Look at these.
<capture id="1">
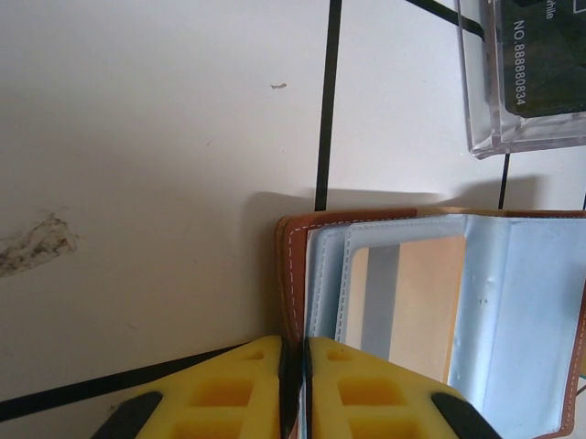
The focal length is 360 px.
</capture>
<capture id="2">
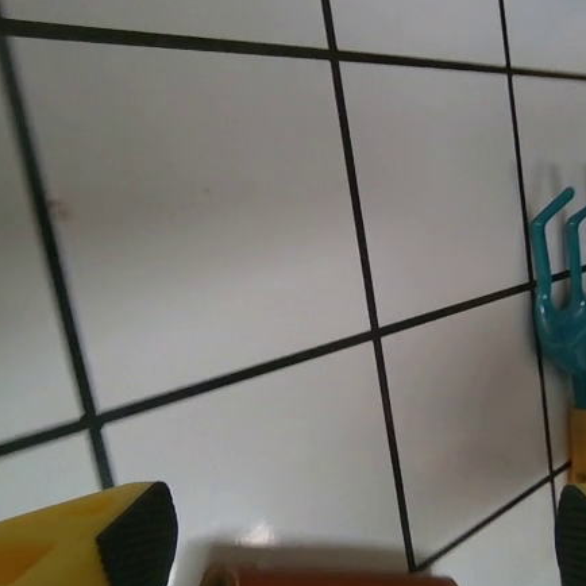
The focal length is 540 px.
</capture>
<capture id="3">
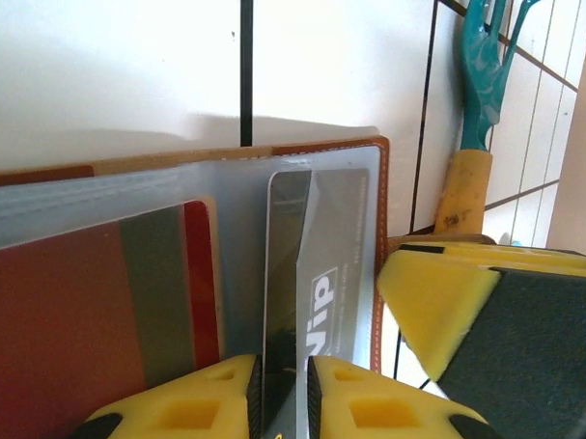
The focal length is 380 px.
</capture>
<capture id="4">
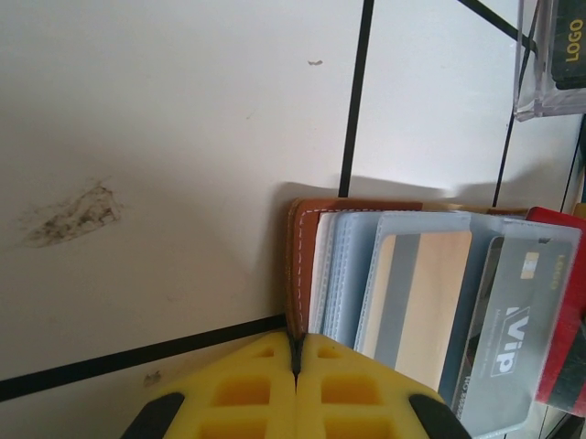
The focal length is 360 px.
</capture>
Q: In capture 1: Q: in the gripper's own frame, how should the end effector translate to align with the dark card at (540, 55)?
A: Right 8.0 cm; up 6.9 cm.
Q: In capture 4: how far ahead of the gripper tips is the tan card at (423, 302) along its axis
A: 2.2 cm.
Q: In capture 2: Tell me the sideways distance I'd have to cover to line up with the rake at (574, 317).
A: Right 10.6 cm.
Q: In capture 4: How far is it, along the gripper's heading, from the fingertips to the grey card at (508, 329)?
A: 4.1 cm.
